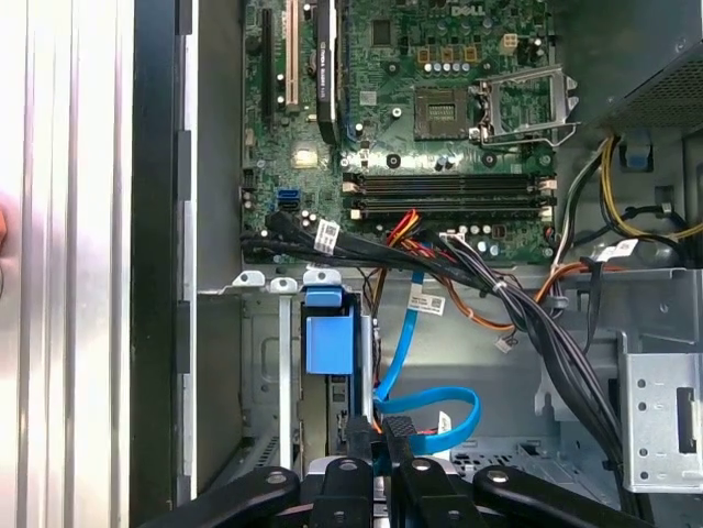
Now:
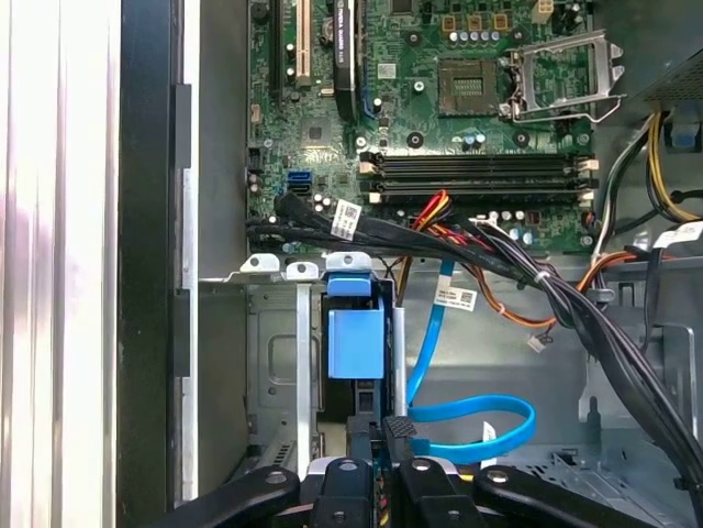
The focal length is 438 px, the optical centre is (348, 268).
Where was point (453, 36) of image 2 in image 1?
[427, 67]
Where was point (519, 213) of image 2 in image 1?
[486, 228]
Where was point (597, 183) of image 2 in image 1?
[555, 201]
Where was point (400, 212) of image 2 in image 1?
[379, 227]
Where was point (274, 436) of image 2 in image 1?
[266, 428]
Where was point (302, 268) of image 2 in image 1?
[283, 283]
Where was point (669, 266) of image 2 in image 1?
[611, 278]
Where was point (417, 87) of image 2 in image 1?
[395, 113]
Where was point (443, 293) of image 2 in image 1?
[415, 299]
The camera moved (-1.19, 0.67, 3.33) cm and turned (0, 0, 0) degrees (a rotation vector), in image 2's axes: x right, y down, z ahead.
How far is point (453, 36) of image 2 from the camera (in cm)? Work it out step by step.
Same point in image 1: (427, 67)
Lens distortion: small
Without the rotation = (427, 67) rotated by (0, 0, 0) degrees = (427, 67)
Disparity in y = 67 - 36 = 31 px
Pixels from centre = 67 - 268 = -201 px
Depth = (focal length * move down - pixels from centre * move ahead) / disparity = (438 * 0.67 - (-201) * 3.33) / 31 = (293.46 - (-669.33)) / 31 = 962.79 / 31 = 31.1 cm
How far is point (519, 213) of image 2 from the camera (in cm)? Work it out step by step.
Same point in image 1: (486, 228)
Lens distortion: small
Without the rotation = (486, 228) rotated by (0, 0, 0) degrees = (486, 228)
Disparity in x = 486 - 519 = -33 px
Pixels from centre = 486 - 348 = 138 px
Depth = (focal length * move right - pixels from centre * move ahead) / disparity = (438 * (-1.19) - 138 * 3.33) / (-33) = (-521.22 - 459.54) / (-33) = -980.76 / (-33) = 29.7 cm
